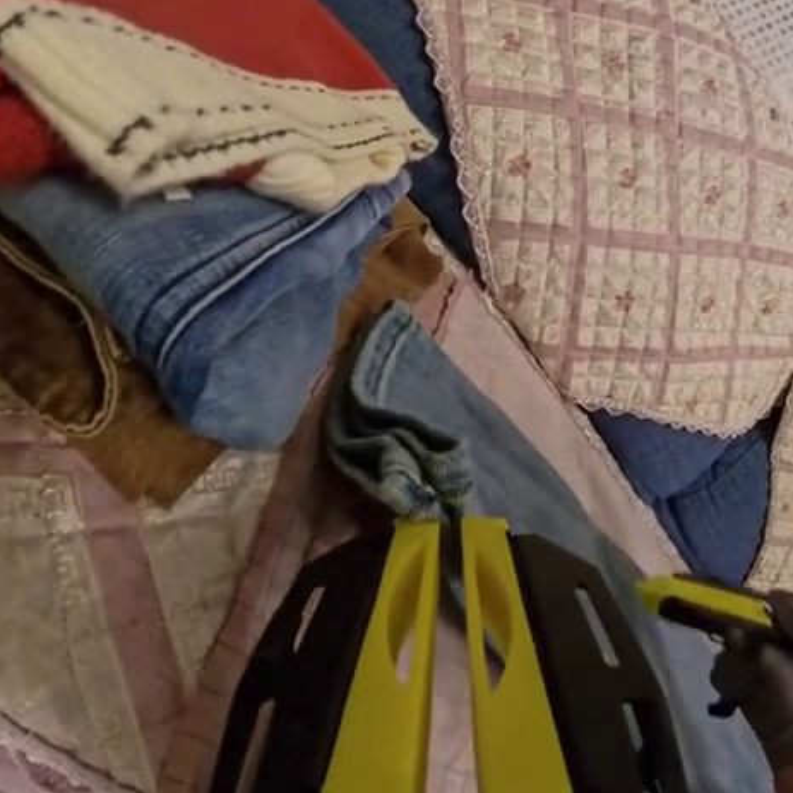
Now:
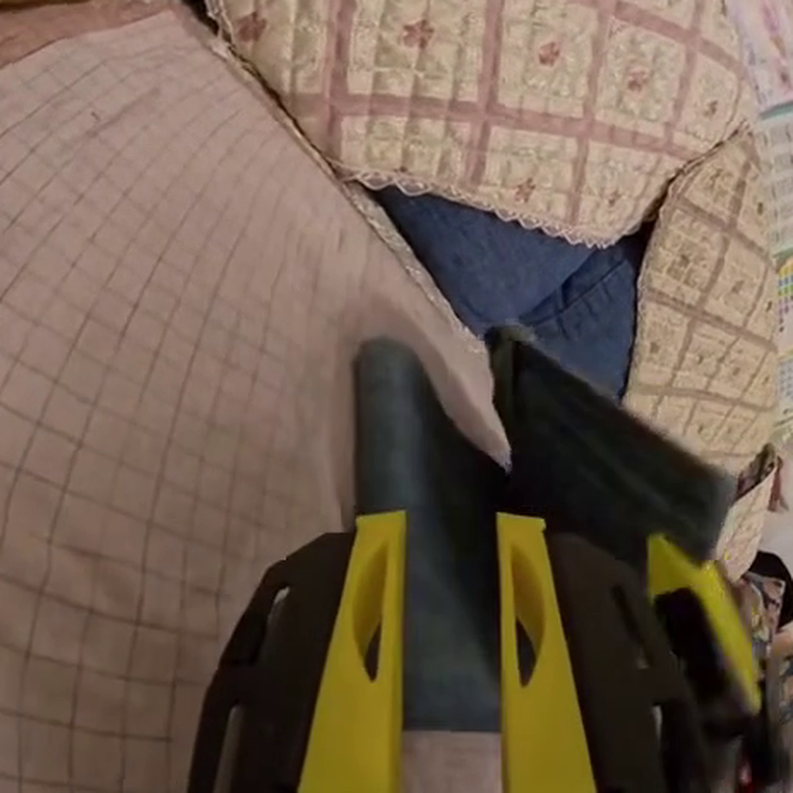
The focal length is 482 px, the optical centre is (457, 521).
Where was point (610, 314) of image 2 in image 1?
[749, 484]
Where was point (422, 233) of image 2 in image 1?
[618, 439]
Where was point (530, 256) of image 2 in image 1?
[691, 449]
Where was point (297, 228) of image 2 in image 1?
[563, 458]
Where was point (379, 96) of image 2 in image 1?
[597, 347]
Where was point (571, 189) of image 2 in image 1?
[722, 398]
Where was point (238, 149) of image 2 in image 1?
[527, 403]
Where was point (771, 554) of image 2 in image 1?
out of view
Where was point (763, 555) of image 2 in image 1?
out of view
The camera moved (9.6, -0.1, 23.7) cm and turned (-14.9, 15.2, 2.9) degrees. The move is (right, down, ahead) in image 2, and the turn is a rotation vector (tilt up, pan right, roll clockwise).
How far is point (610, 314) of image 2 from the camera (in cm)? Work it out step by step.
In image 1: (749, 484)
Lens distortion: too large to triangulate
Estimated depth ≈ 75.4 cm
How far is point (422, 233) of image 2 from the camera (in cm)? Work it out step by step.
In image 1: (618, 439)
Lens distortion: too large to triangulate
Estimated depth ≈ 54.2 cm
